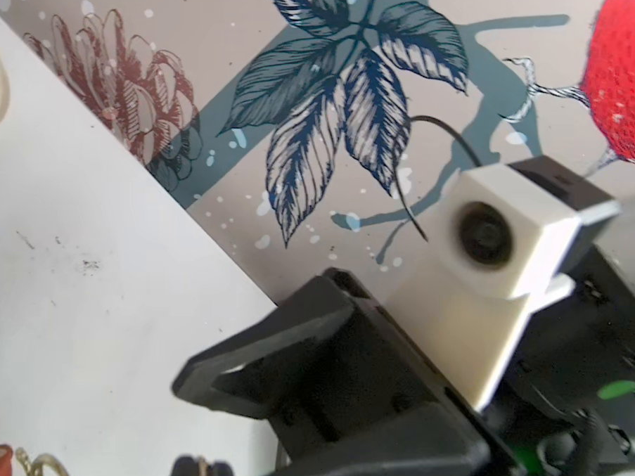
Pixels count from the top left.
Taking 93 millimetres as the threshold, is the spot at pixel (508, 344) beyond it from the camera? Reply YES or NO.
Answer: YES
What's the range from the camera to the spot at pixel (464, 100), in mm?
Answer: 612 millimetres
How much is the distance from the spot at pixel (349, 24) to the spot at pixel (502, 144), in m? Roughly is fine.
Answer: 0.23 metres
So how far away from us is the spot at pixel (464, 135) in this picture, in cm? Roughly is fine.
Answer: 63 centimetres
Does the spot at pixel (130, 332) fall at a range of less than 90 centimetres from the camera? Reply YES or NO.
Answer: YES
